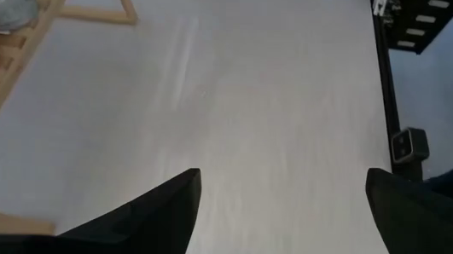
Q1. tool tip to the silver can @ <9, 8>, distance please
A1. 12.4 inches

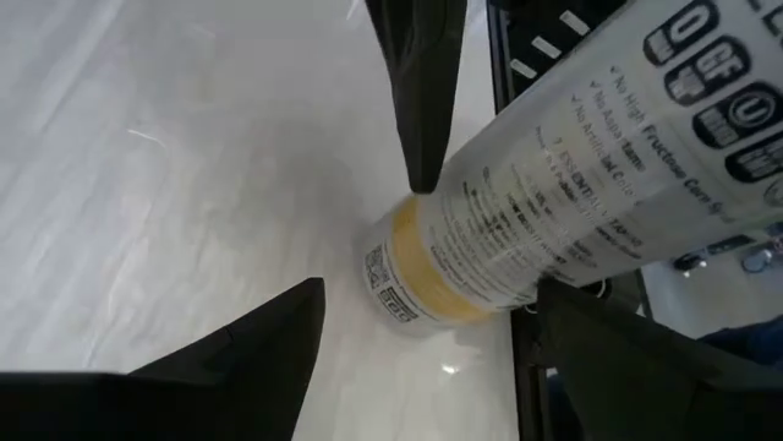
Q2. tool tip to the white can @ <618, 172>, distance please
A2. 2.1 inches

